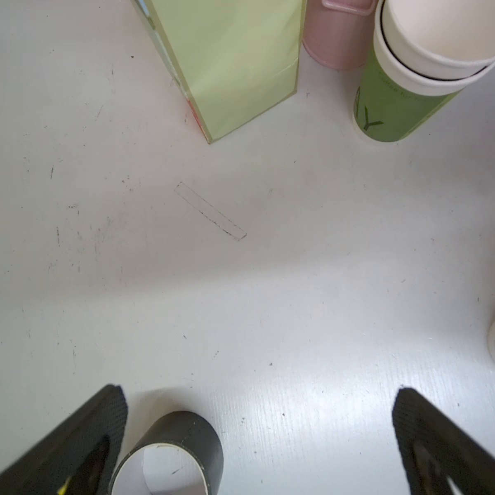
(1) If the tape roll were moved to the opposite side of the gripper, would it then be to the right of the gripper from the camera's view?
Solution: Yes
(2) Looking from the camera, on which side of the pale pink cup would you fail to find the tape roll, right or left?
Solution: Right
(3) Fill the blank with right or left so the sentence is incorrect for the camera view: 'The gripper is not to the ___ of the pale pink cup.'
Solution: Left
